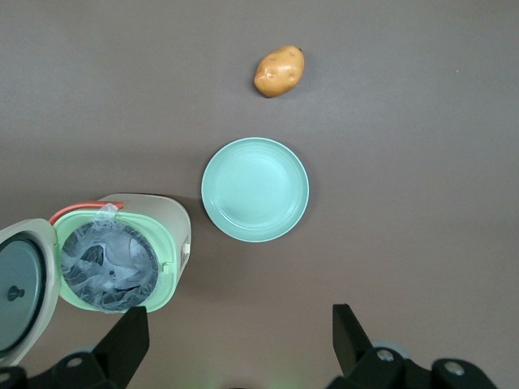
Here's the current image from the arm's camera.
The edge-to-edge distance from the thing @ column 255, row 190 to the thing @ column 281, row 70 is 7.4 centimetres.
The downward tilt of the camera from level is 77°.
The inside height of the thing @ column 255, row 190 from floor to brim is 1.5 centimetres.
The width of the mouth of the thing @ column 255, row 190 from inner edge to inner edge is 18.5 centimetres.
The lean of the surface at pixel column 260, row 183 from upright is 89°.
